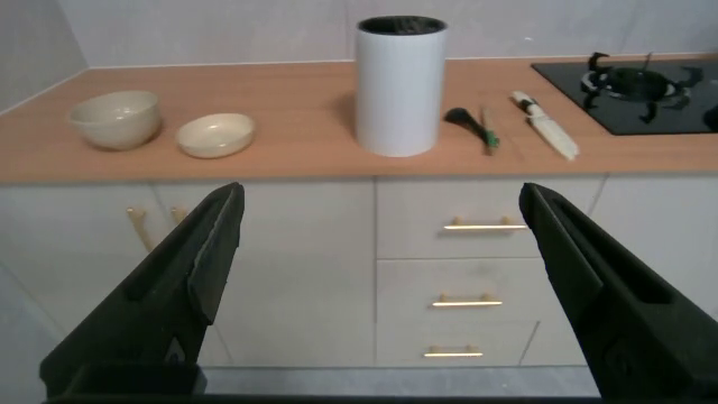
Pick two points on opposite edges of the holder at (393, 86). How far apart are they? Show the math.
Actual size ≈ 13.1 cm
Endpoints: (357, 86), (442, 86)
Size in the image = 442 - 357 = 85 px
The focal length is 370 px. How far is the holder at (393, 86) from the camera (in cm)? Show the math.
Depth = focal length × actual size / size in the image = 370 × 13.1 / 85 = 57.0 cm
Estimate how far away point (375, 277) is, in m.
0.770
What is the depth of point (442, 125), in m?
0.693
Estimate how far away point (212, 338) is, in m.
0.926
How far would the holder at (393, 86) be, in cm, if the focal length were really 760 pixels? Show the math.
Depth = focal length × actual size / size in the image = 760 × 13.1 / 85 = 117.1 cm
